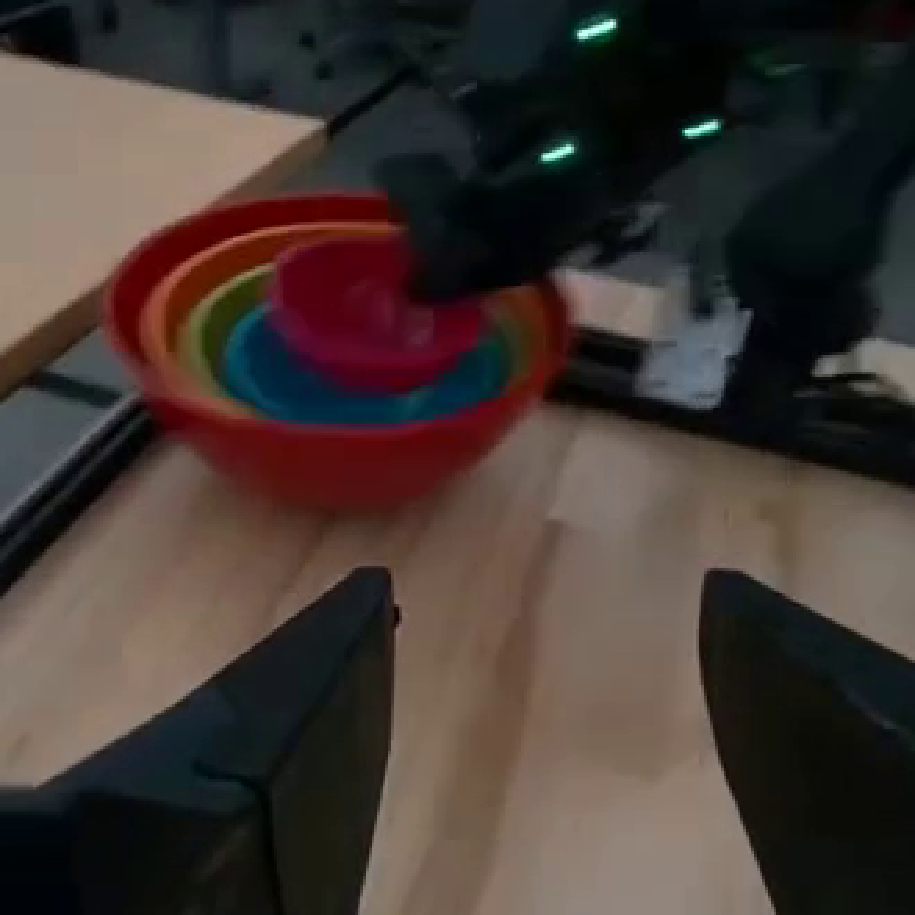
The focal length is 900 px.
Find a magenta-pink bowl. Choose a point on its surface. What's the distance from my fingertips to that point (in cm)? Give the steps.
Where the fingertips would meet: at (567, 618), depth: about 11.0 cm
Magenta-pink bowl: at (361, 309), depth: about 51.1 cm
Forward = object depth - fingertip depth = 51.1 - 11.0 = 40.1 cm
Right of the fingertips: about -7.9 cm
Down from the fingertips: about -10.5 cm
Total distance = sqrt(forward^2 + right^2 + down^2) = sqrt(40.1^2 + (-7.9)^2 + (-10.5)^2) = 42.2 cm
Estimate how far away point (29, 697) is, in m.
0.415
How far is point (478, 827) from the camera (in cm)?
38.6
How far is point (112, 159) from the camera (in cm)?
78.9
